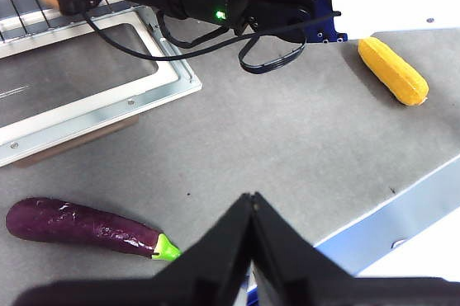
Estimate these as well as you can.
Which object, the purple eggplant at (x=79, y=225) or the lowered oven door at (x=79, y=87), has more distance to the camera? The lowered oven door, it's more distant.
how long the purple eggplant at (x=79, y=225) in real life I'd put the purple eggplant at (x=79, y=225) at 0.16 m.
